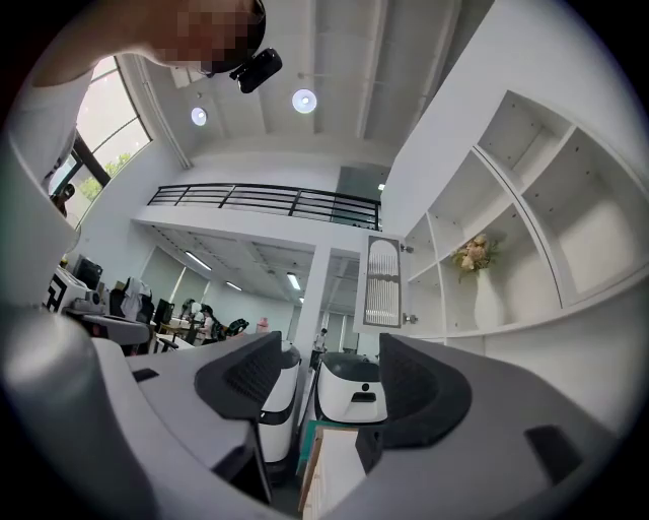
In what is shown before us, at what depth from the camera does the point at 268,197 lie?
2862 millimetres

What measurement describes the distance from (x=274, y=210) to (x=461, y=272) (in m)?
2.869

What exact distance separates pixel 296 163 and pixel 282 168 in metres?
0.417

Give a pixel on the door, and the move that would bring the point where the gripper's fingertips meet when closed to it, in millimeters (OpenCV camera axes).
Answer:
(381, 282), offset (323, 84, 736)

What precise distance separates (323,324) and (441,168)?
6.610 meters

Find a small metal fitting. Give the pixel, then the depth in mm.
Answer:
(409, 318), 746 mm

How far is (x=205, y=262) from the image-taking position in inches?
179.62

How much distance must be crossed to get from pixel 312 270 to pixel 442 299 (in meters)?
1.597

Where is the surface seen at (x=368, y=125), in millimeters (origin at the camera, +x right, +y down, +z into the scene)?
(1188, -3783, 3442)

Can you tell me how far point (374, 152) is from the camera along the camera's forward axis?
3.559 m

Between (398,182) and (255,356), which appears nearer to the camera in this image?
(255,356)

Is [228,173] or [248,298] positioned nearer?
[228,173]

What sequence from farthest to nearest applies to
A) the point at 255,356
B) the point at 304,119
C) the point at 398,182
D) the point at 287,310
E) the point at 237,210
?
the point at 287,310 > the point at 304,119 > the point at 237,210 > the point at 398,182 > the point at 255,356

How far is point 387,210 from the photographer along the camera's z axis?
7.179 ft

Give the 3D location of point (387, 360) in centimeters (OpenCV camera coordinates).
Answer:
(4.0, 6.6, 8.5)

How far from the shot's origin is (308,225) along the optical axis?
90.54 inches

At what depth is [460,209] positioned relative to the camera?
653mm

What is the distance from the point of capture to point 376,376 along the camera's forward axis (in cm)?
85.0

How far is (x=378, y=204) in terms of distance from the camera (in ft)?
9.231
